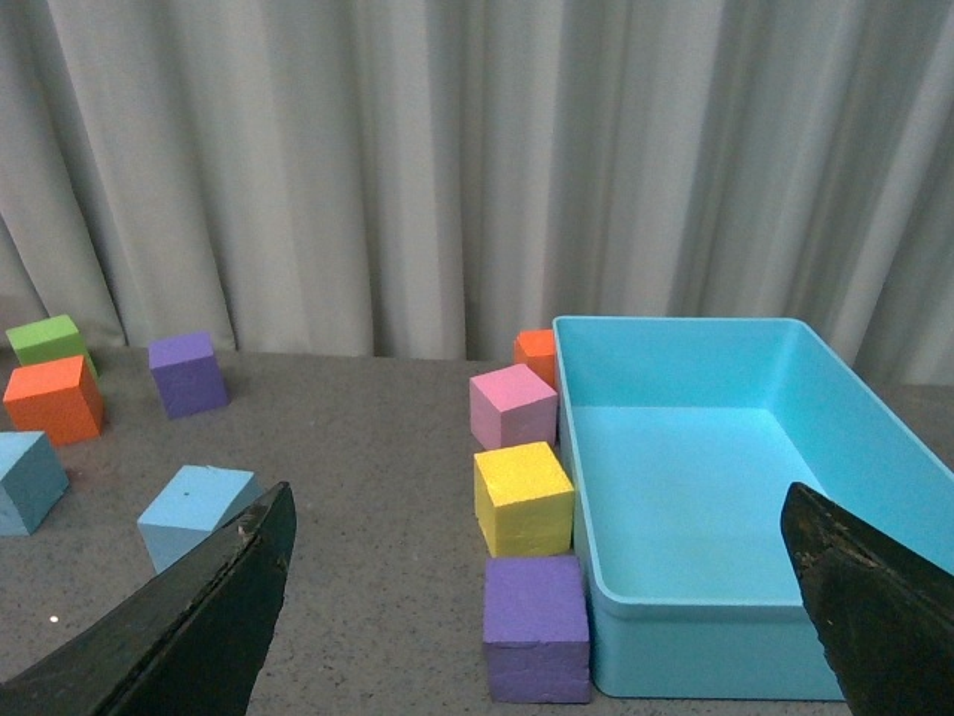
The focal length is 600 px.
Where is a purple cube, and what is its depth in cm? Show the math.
Location: (534, 603)
Endpoints: (485, 628), (588, 628)
Span in pixels = 588 - 485 = 103 px
Actual span ≈ 5.6 cm
Depth = focal length · actual span / span in pixels = 600 · 5.6 / 103 = 32.6 cm
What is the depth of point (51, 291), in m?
0.673
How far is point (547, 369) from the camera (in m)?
0.578
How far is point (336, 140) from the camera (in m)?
0.599
